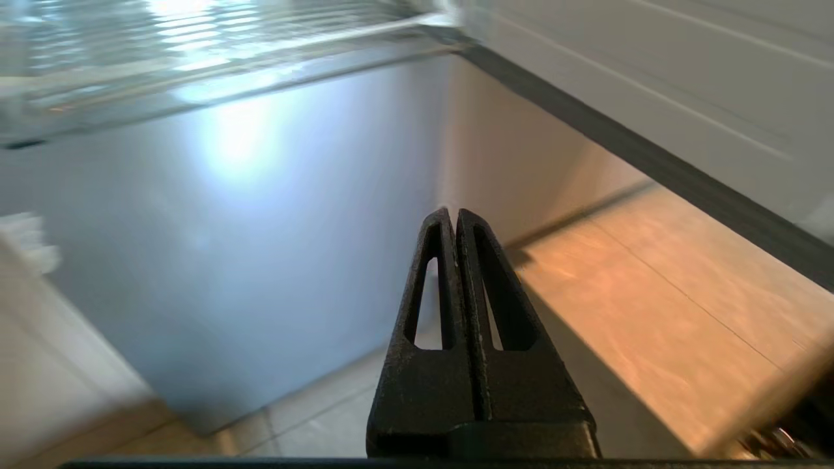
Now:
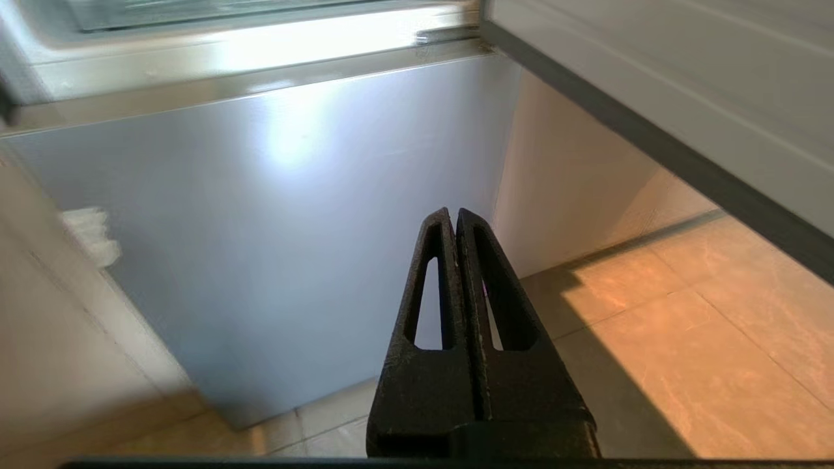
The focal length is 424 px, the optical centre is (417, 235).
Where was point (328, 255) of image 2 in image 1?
[279, 248]
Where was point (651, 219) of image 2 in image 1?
[590, 193]
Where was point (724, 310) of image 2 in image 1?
[661, 271]
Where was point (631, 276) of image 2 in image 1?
[577, 248]
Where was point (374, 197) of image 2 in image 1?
[320, 186]
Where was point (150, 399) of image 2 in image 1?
[109, 415]
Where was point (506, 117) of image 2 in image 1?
[439, 101]
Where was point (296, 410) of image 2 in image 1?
[264, 409]
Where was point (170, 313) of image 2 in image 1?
[121, 319]
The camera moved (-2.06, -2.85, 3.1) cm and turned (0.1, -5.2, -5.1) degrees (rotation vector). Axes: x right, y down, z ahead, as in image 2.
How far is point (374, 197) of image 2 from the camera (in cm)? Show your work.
Match in image 1: (320, 186)
Lens distortion: small
Corrected for the turn = (320, 186) rotated by (-0.1, 5.2, 5.1) degrees = (364, 181)
Shift in y = 181 - 197 = -16 px
Pixels from centre = 181 - 235 = -54 px
Depth = (focal length * move down - pixels from centre * move ahead) / shift = (424 * (-2.85) - (-54) * 3.1) / (-16) = (-1208.4 - (-167.4)) / (-16) = -1041 / (-16) = 65.1 cm
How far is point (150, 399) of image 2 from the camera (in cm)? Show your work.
Match in image 1: (109, 415)
Lens distortion: small
Corrected for the turn = (109, 415) rotated by (-0.1, 5.2, 5.1) degrees = (151, 380)
Shift in y = 380 - 399 = -19 px
Pixels from centre = 380 - 235 = 145 px
Depth = (focal length * move down - pixels from centre * move ahead) / shift = (424 * (-2.85) - 145 * 3.1) / (-19) = (-1208.4 - 449.5) / (-19) = -1657.9 / (-19) = 87.3 cm
